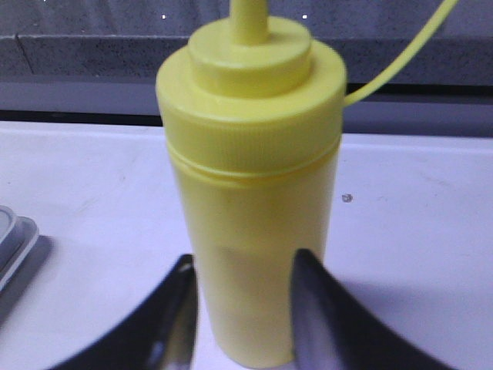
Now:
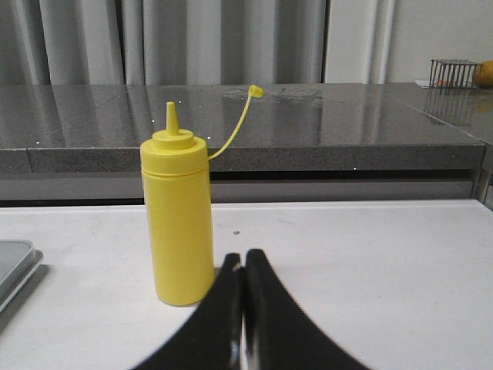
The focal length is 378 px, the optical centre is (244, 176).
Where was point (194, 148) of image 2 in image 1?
[312, 92]
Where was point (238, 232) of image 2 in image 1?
[350, 197]
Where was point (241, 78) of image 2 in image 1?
out of view
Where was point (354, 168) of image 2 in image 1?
out of view
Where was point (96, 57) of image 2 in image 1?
out of view
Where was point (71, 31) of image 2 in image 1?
out of view
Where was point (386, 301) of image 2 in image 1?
out of view
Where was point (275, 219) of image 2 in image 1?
[414, 171]
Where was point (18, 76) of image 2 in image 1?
out of view
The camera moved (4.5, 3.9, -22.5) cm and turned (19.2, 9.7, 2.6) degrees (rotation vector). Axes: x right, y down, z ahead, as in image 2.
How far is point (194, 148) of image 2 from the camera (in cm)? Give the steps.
Match in image 1: (312, 92)
Lens distortion: small
With the camera's turn undone = (312, 92) rotated by (-19.2, -9.7, -2.6) degrees = (245, 219)
Parallax in y = 219 - 148 = 71 px
Pixels from centre = 219 - 176 = 43 px
Depth = (focal length * move down - pixels from centre * move ahead) / parallax = (378 * 3.9 - 43 * (-22.5)) / 71 = (1474.2 - (-967.5)) / 71 = 2441.7 / 71 = 34.4 cm
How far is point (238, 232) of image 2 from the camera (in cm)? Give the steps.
Match in image 1: (350, 197)
Lens distortion: small
With the camera's turn undone = (350, 197) rotated by (-19.2, -9.7, -2.6) degrees = (292, 325)
Parallax in y = 325 - 232 = 93 px
Pixels from centre = 325 - 176 = 149 px
Depth = (focal length * move down - pixels from centre * move ahead) / parallax = (378 * 3.9 - 149 * (-22.5)) / 93 = (1474.2 - (-3352.5)) / 93 = 4826.7 / 93 = 51.9 cm
